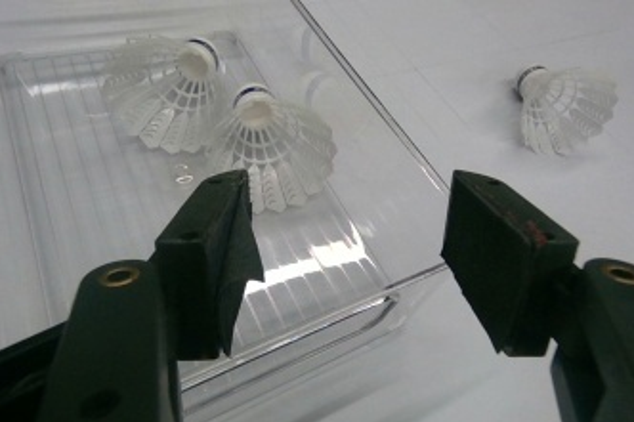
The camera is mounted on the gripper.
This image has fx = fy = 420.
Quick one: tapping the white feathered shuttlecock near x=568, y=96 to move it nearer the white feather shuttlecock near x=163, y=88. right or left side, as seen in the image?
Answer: right
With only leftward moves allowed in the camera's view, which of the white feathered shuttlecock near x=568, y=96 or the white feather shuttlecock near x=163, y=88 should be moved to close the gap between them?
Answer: the white feathered shuttlecock
